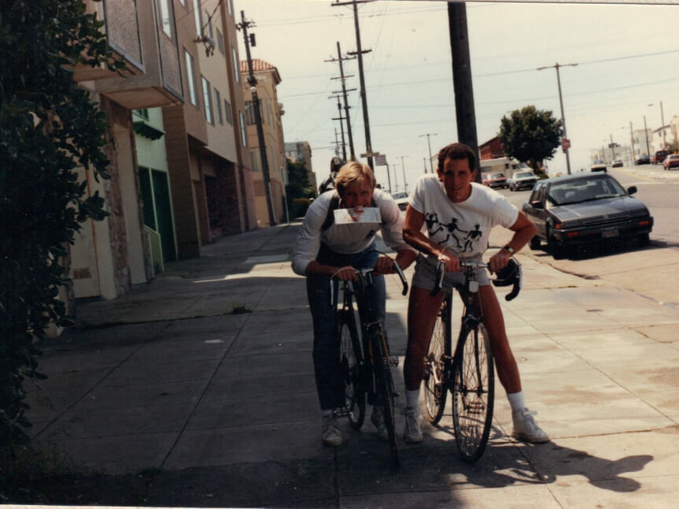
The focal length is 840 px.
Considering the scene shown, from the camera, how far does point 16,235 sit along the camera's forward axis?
397 cm

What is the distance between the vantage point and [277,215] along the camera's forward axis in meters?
50.2

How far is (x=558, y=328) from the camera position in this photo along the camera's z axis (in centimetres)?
789

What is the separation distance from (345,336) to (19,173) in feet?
6.61

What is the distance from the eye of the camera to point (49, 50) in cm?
407

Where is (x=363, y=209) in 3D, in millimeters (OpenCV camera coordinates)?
(127, -231, 4379)

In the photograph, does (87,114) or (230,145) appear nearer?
(87,114)

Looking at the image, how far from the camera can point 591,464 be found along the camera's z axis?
13.4 feet

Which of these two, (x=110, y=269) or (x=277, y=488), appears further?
(x=110, y=269)

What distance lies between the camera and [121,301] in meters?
12.7

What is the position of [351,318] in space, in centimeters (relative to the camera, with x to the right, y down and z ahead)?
(7, 36, 477)

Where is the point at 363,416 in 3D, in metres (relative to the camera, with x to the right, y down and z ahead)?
(0.14, 0.96, 5.00)

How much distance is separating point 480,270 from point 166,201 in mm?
17641

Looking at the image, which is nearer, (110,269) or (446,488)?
(446,488)

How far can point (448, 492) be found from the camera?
382 cm

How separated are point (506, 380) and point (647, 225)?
10.9m

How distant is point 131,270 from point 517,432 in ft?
38.3

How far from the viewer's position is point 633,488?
12.0ft

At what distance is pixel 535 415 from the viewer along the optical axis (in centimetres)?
501

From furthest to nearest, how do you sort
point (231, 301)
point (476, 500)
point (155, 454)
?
point (231, 301), point (155, 454), point (476, 500)

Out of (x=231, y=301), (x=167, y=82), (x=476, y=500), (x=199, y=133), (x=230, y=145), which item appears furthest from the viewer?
(x=230, y=145)

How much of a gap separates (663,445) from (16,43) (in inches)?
146

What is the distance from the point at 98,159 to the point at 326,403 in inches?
72.2
